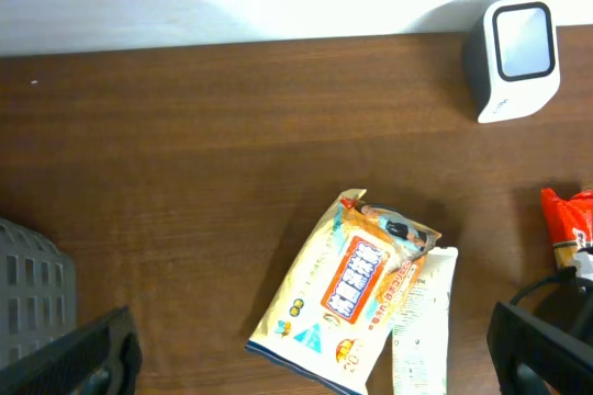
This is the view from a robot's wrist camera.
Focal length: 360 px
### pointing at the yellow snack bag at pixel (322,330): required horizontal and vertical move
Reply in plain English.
You'd go 7 mm to the right and 214 mm down.

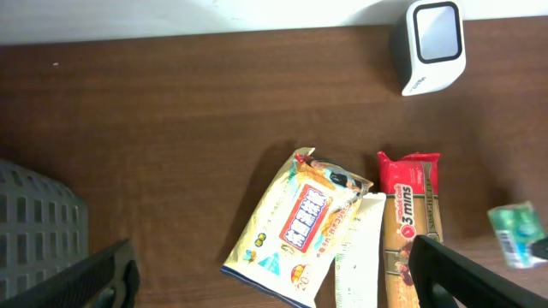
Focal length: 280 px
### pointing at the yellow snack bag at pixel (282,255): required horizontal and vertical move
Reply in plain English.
You'd go 10 mm to the right and 211 mm down.

